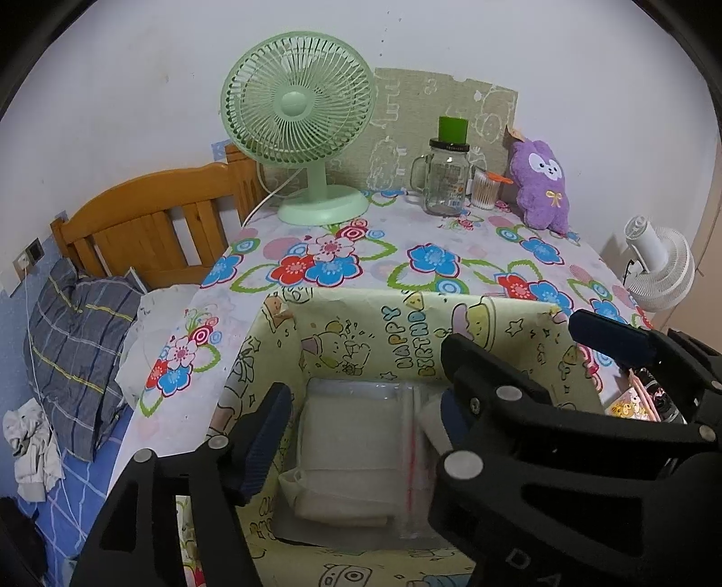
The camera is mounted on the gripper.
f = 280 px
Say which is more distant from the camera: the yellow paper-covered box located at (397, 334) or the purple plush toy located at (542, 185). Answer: the purple plush toy
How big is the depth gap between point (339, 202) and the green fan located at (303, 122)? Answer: ~17.3 cm
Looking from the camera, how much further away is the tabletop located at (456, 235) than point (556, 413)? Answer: ~36.6 cm
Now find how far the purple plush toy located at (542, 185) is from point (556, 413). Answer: ~56.0 cm
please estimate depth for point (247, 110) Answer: ~27.4 cm
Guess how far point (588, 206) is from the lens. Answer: ~54.4 cm
